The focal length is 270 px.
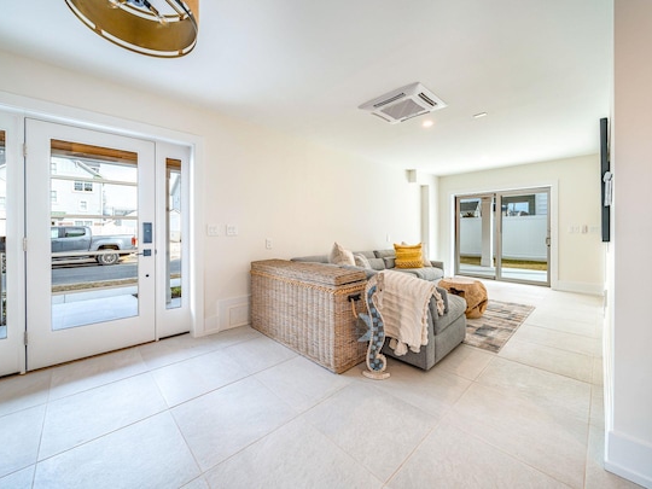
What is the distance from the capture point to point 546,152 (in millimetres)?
4870

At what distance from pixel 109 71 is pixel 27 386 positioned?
2559 millimetres

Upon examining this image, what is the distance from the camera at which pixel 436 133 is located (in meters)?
3.82

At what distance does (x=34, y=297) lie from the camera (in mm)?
2026

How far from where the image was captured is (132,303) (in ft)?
8.42

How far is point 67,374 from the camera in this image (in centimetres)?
200

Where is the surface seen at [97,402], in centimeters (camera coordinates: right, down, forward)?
(-158, 108, 171)

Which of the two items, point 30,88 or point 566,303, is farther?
point 566,303

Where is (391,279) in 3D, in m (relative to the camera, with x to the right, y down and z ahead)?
(0.55, 0.30, 2.35)

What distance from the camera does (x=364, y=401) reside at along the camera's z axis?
1.87 meters

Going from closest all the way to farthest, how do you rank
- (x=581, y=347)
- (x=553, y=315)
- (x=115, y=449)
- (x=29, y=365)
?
(x=115, y=449)
(x=29, y=365)
(x=581, y=347)
(x=553, y=315)

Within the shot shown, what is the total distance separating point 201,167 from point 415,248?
13.4ft

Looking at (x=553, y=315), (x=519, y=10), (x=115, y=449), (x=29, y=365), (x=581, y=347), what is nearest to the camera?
(x=115, y=449)

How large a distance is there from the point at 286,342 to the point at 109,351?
1.69 m

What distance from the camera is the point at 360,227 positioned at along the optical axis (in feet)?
16.3

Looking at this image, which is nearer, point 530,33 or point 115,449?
point 115,449

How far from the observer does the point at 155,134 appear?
251 centimetres

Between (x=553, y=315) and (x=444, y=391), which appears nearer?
(x=444, y=391)

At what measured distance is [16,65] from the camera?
72.4 inches

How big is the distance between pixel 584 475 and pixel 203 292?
120 inches

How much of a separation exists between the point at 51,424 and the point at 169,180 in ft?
7.23

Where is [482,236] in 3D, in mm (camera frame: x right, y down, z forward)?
(3550, -192, 6500)

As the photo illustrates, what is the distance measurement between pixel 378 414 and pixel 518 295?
439 centimetres
